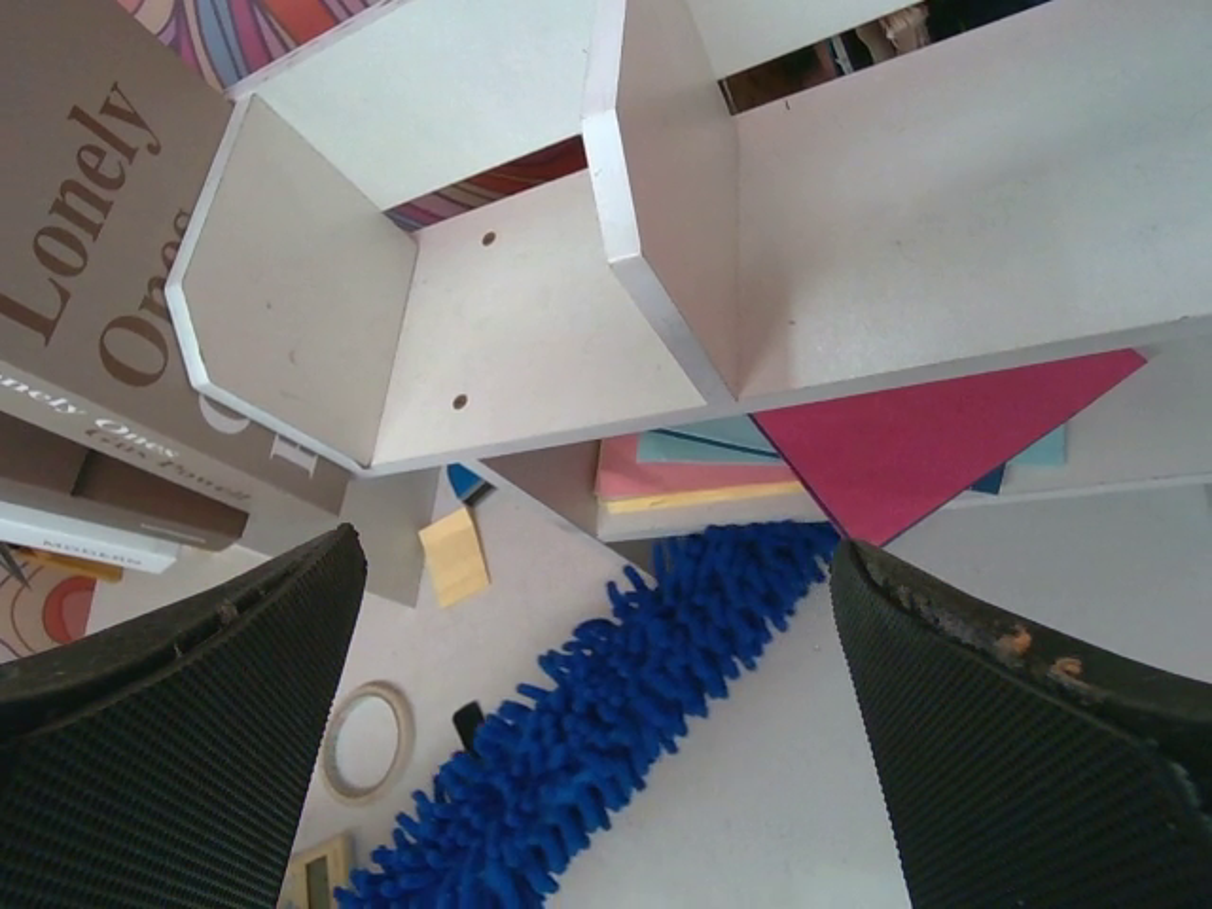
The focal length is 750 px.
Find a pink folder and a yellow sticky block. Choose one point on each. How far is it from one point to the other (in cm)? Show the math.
Pink folder: at (881, 459), depth ≈ 35.9 cm
Yellow sticky block: at (451, 540), depth ≈ 64.3 cm
Offset in the image plane ≈ 27.3 cm
Depth offset = 64.3 − 35.9 = 28.4 cm
Distance = √(offset in the image plane² + depth offset²) = √(27.3² + 28.4²) = 39.4 cm
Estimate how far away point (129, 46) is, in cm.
29.7
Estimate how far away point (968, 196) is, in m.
0.264
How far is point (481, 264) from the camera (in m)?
0.381
